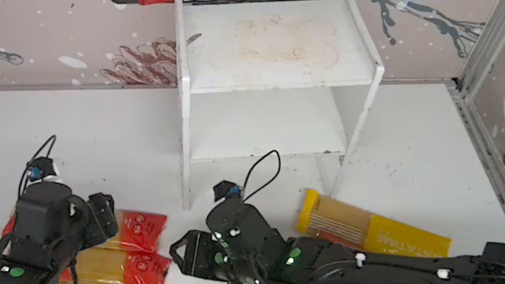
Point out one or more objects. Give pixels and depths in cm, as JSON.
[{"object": "white two-tier shelf", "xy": [259, 82], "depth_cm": 77.8}]
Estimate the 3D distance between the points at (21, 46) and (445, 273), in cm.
99.4
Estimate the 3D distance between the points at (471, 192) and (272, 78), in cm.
55.8
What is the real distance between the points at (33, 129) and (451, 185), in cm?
88.8
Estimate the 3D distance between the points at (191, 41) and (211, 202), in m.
0.345
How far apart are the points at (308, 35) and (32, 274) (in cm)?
54.4
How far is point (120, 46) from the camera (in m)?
1.196
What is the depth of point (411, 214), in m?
1.010
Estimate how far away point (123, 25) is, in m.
1.129
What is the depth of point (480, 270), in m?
0.497
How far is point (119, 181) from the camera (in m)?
1.072
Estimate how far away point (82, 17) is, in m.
1.134
